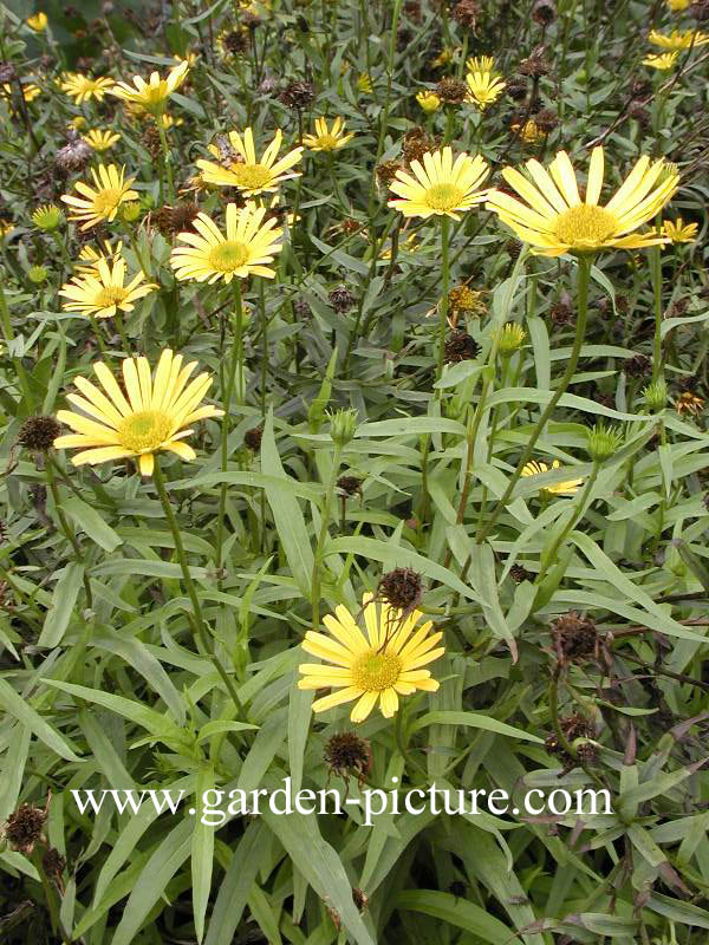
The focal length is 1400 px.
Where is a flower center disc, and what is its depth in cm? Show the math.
Location: (585, 227)
Endpoints: (554, 229), (615, 223)
Apparent size = sqrt((615 - 554)**2 + (229 - 223)**2) = 61 px
Real size ~ 1.6 cm
Distance from the camera = focal length * real size / apparent size = 1400 * 1.6 / 61 = 36.7 cm
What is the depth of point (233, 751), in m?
0.423
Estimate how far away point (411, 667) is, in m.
0.393
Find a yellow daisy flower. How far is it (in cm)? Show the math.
Location: (584, 217)
Endpoints: (489, 208), (669, 199)
Apparent size = sqrt((669 - 489)**2 + (208 - 199)**2) = 180 px
Real size ~ 5.0 cm
Distance from the camera = focal length * real size / apparent size = 1400 * 5.0 / 180 = 38.9 cm
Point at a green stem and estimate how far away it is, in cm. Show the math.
Location: (226, 423)
Endpoints: (219, 586), (240, 281)
Apparent size = sqrt((240 - 219)**2 + (586 - 281)**2) = 306 px
Real size ~ 9.9 cm
Distance from the camera = focal length * real size / apparent size = 1400 * 9.9 / 306 = 45.3 cm
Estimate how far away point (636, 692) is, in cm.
43.6
